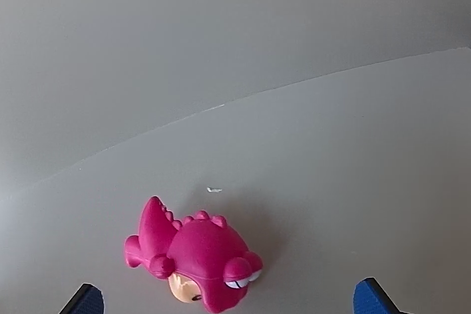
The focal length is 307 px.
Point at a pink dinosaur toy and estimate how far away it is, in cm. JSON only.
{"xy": [195, 254], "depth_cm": 12.2}
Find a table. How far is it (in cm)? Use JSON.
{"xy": [377, 173], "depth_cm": 17.3}
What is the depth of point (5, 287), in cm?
16.7
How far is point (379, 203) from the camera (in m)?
0.162
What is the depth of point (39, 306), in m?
0.157
